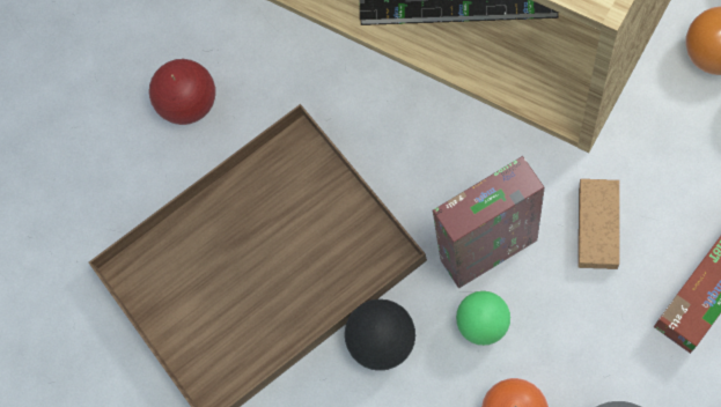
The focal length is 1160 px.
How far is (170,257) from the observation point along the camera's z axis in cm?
129.5

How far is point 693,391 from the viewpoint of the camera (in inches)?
46.97

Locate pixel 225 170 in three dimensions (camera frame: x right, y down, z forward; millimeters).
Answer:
(-153, -37, 1312)

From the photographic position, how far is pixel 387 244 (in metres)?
1.273

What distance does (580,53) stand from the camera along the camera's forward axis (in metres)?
1.305

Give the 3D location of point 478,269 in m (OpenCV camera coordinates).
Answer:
(0.125, 0.070, 1.226)

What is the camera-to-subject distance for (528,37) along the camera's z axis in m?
1.318

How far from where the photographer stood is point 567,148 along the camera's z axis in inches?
50.69

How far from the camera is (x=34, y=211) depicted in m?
1.333

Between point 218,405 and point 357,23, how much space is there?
460 mm

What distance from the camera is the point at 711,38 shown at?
4.068 feet

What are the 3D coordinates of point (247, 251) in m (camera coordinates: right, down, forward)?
(-0.125, 0.053, 1.287)

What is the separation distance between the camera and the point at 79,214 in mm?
1325
